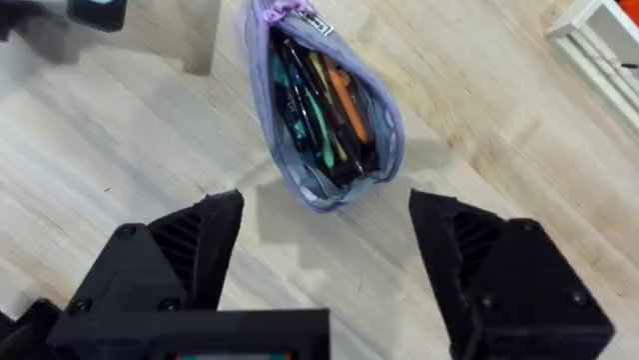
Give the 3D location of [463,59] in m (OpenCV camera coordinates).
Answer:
(0.148, -0.122, 0.387)

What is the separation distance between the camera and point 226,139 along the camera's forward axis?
382 millimetres

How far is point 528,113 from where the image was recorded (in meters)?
0.396

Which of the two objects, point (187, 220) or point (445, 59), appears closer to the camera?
point (187, 220)

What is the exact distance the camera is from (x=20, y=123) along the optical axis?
37.0 cm

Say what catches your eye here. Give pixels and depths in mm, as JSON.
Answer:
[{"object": "bag", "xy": [321, 110], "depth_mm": 352}, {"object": "white rack", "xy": [599, 40], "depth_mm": 382}]

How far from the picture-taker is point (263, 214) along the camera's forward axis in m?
0.392

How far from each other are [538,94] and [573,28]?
0.230ft

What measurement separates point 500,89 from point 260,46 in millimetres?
262

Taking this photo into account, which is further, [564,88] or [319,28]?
[564,88]

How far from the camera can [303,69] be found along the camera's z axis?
34.2 cm

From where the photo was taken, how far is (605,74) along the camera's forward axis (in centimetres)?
38.6

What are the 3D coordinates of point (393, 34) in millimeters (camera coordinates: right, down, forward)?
(73, -146, 381)

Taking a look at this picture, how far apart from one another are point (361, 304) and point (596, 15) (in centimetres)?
38.2

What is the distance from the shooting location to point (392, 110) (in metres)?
0.279

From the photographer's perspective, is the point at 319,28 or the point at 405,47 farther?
the point at 405,47

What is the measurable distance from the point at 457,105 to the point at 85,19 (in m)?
0.335

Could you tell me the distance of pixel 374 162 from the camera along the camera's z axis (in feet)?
1.149
